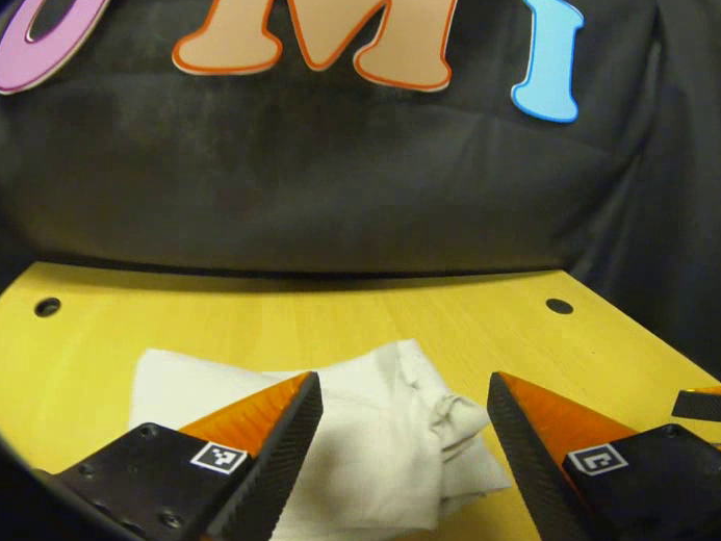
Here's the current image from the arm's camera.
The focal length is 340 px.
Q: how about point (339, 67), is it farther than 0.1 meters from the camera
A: Yes
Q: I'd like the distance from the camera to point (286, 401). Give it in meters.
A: Approx. 0.13 meters
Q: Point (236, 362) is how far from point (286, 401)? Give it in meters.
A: Approx. 0.25 meters
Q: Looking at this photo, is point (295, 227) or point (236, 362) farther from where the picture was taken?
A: Point (295, 227)
